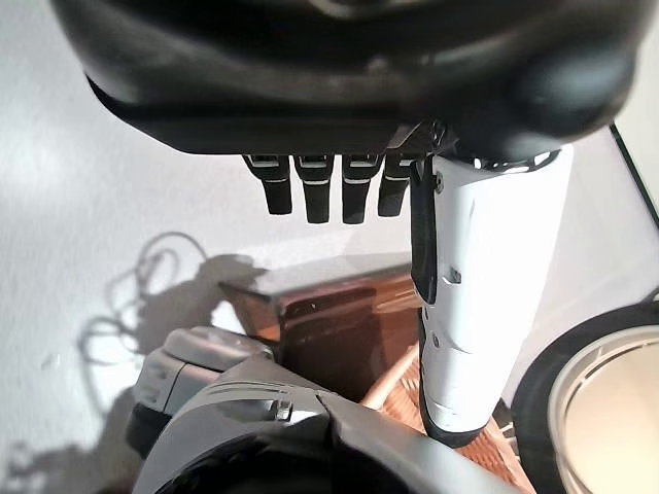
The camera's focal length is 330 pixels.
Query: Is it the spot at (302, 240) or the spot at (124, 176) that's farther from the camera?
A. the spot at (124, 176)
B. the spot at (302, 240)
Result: B. the spot at (302, 240)
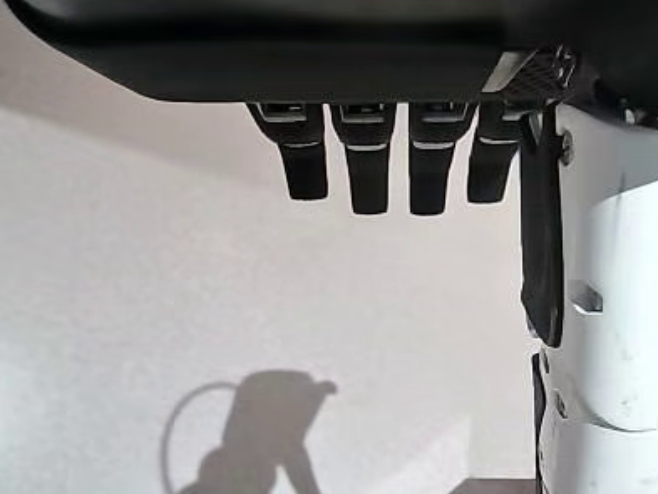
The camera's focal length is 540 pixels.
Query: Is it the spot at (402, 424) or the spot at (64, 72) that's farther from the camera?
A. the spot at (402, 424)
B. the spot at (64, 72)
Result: B. the spot at (64, 72)
